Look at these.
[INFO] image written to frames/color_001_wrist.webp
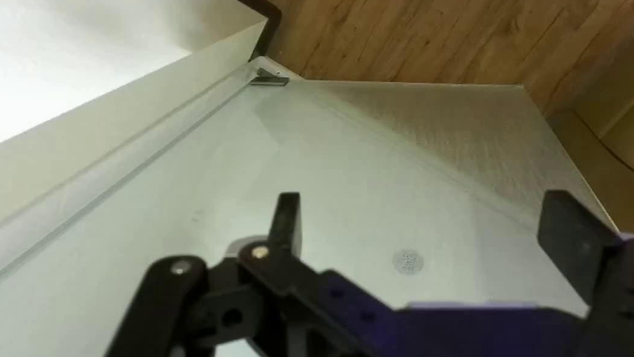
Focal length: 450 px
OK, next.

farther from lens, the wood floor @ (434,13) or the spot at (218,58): wood floor @ (434,13)
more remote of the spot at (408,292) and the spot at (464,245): spot at (464,245)
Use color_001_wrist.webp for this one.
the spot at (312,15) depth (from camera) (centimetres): 86
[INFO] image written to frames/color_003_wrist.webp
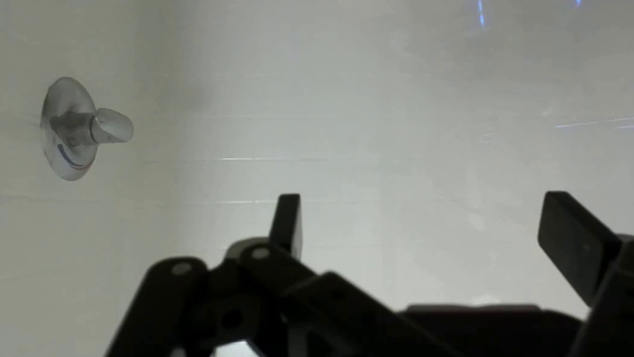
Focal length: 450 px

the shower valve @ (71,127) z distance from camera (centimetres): 76
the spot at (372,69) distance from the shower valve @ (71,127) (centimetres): 67
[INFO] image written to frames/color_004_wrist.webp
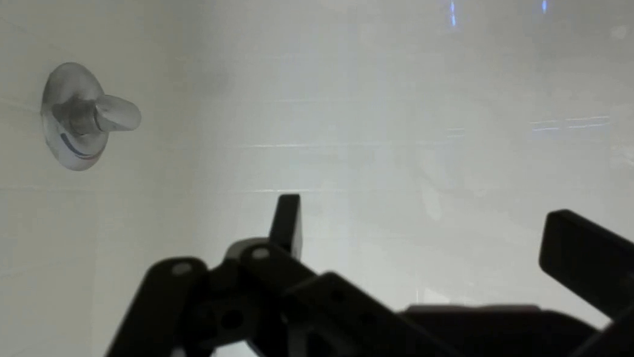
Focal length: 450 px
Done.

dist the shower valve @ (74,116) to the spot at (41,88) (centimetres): 6
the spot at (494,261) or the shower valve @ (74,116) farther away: spot at (494,261)
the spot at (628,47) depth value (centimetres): 92
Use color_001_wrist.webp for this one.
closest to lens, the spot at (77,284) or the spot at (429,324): spot at (429,324)
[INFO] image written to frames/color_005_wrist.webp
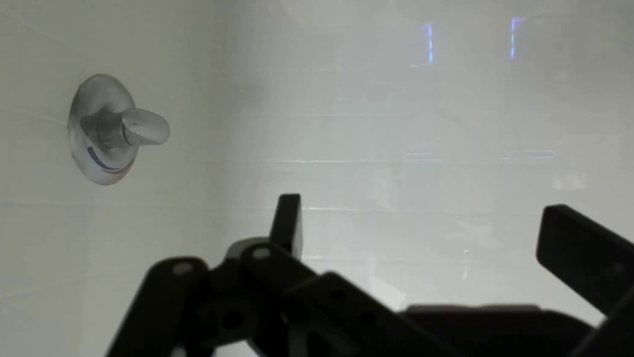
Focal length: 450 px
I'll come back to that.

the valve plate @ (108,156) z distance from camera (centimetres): 73
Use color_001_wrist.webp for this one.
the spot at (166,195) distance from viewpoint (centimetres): 50
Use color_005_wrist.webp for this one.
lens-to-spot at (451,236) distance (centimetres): 94
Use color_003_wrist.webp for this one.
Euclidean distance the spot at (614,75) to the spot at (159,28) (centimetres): 112
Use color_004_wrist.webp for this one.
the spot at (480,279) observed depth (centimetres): 99
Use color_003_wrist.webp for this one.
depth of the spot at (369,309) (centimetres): 9
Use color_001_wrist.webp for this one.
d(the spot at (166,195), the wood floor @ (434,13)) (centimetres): 59
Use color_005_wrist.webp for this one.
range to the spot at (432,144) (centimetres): 95
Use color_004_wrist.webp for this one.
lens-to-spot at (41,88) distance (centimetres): 68
